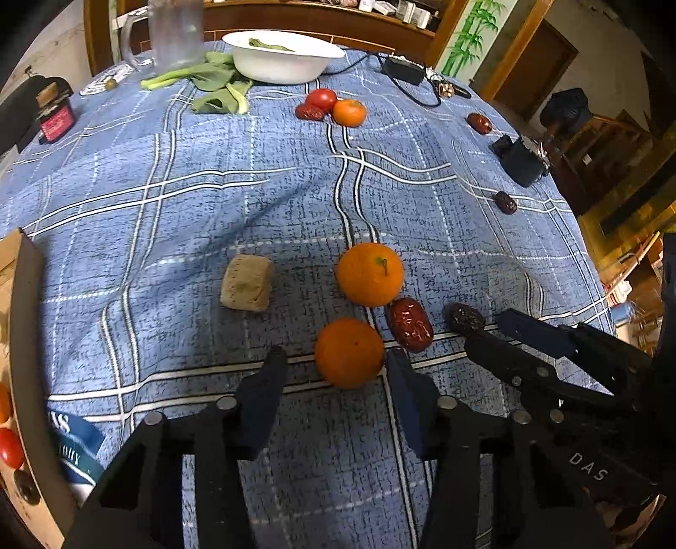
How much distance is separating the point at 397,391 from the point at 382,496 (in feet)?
0.248

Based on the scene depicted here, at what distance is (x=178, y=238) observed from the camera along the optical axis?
0.131 meters

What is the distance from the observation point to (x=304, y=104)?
0.209m

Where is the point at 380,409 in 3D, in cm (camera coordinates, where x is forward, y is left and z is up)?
(12.7, -2.3, -6.7)

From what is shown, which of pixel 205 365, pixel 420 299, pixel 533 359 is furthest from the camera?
pixel 420 299

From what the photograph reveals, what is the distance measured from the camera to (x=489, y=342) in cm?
11.6

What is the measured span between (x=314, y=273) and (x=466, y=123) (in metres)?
0.363

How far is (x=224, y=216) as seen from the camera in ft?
0.440

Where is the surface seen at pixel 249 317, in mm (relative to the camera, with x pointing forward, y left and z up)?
(132, 46, -18)

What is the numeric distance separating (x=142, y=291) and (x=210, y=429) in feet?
0.301

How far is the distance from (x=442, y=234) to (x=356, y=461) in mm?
170

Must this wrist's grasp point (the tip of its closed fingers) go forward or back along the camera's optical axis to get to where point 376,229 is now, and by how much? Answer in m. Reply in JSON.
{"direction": "forward", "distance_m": 0.030}

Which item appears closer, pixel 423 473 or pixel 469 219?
pixel 423 473

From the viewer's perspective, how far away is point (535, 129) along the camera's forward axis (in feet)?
9.173

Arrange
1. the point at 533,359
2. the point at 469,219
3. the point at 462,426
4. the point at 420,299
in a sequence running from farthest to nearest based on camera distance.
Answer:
the point at 469,219, the point at 420,299, the point at 533,359, the point at 462,426

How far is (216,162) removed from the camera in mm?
170

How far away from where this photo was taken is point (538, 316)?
180 mm

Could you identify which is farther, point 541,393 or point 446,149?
point 446,149

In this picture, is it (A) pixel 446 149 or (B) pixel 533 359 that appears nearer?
(B) pixel 533 359

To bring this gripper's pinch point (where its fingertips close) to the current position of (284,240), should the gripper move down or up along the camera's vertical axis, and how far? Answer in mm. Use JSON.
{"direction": "up", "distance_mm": 62}

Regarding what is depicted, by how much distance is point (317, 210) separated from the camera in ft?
0.540

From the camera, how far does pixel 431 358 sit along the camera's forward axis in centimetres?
14.4

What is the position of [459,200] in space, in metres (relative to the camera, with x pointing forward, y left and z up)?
(0.192, -0.103, 0.071)

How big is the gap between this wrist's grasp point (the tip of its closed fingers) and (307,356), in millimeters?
15

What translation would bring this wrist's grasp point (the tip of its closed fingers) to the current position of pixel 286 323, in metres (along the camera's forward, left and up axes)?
(0.005, 0.027, 0.014)

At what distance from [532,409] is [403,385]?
63 mm

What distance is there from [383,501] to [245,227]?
178mm
